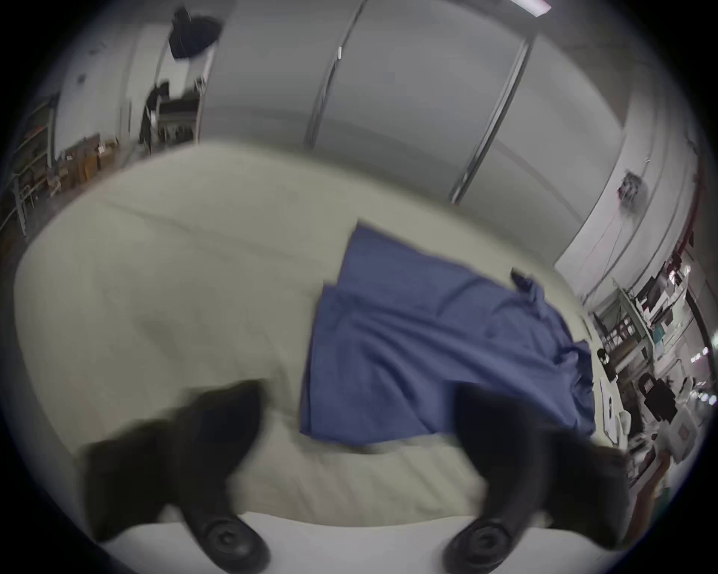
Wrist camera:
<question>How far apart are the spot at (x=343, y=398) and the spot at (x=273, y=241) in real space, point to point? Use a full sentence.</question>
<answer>In the real scene, the spot at (x=343, y=398) and the spot at (x=273, y=241) are separated by 226 millimetres, point to point.</answer>
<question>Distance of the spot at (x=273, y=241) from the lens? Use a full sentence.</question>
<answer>The spot at (x=273, y=241) sits 283 millimetres from the camera.</answer>
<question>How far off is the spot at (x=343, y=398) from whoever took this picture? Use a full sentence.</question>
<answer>The estimated depth of the spot at (x=343, y=398) from the camera is 174 millimetres.</answer>
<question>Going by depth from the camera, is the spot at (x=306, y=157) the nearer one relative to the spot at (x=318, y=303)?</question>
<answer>No.</answer>
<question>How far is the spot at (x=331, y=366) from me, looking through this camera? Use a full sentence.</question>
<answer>The depth at the spot at (x=331, y=366) is 191 millimetres.</answer>
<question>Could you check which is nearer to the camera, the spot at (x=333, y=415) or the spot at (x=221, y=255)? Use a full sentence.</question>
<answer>Measured from the camera, the closer of the spot at (x=333, y=415) and the spot at (x=221, y=255) is the spot at (x=333, y=415).</answer>
